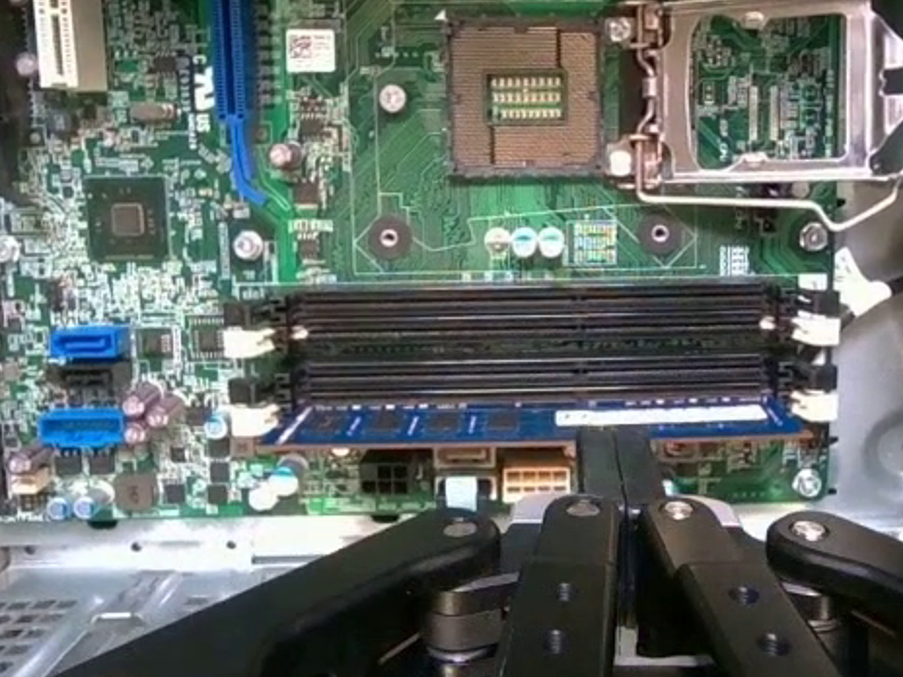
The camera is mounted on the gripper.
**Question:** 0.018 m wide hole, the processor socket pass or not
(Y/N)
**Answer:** N

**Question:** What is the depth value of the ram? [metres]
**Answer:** 0.203 m

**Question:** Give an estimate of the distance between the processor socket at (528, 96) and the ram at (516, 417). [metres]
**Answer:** 0.086 m

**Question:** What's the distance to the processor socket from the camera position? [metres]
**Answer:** 0.208 m

